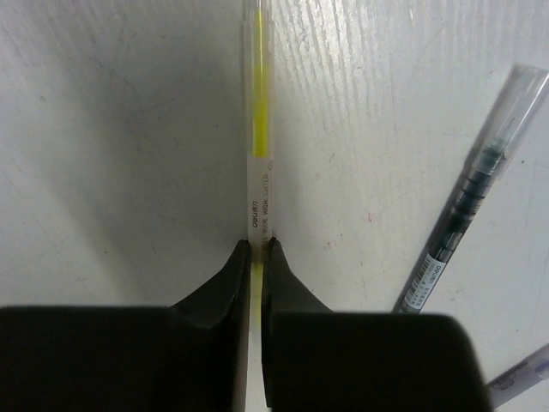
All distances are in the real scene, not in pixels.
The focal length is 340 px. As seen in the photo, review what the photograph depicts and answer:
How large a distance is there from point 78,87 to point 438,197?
0.145 meters

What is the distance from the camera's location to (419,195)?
0.470 feet

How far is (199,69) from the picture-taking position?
0.363ft

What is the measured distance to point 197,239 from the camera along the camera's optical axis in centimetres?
14.4

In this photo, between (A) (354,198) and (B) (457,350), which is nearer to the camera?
(B) (457,350)

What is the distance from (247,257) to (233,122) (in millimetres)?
49

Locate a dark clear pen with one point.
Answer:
(467, 206)

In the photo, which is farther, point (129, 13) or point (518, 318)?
point (518, 318)

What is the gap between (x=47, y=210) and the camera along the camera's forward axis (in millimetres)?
131

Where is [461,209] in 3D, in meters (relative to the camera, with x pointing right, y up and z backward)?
(0.079, 0.001, -0.142)

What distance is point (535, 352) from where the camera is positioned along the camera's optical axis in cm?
21.0

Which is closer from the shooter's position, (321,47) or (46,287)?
(321,47)

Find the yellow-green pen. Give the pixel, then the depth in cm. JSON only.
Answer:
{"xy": [259, 129], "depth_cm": 12.2}

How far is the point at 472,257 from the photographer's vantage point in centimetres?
16.4

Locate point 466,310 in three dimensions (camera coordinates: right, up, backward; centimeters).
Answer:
(10.5, -5.5, -18.3)

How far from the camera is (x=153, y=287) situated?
0.510 ft

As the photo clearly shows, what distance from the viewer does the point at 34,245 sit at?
138 millimetres

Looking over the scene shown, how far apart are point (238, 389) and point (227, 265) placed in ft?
0.152

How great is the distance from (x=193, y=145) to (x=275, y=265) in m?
0.053
